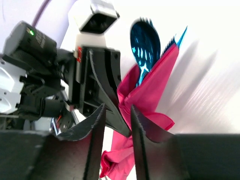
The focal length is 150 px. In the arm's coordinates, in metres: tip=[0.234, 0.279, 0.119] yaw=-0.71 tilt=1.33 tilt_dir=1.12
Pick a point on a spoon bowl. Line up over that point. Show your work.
Spoon bowl: pixel (145, 39)
Where the gripper would land: (128, 109)
Gap right in the picture ≈ 0.040 m
Gap up in the picture ≈ 0.059 m
Picture right, in the arm's axes = (cos(yaw), sin(yaw)) = (cos(-0.71), sin(-0.71)) = (0.758, -0.652)
Picture up, in the arm's axes = (-sin(yaw), cos(yaw)) = (0.652, 0.758)
Move = gap right × picture right + gap up × picture up = 0.040 × (0.758, -0.652) + 0.059 × (0.652, 0.758) = (0.069, 0.019) m
New position = tip + move = (0.234, 0.279) + (0.069, 0.019) = (0.303, 0.298) m
Length of the move = √(0.069² + 0.019²) = 0.072 m
Already lined up (within 0.02 m)? 0.072 ≥ 0.02, so no
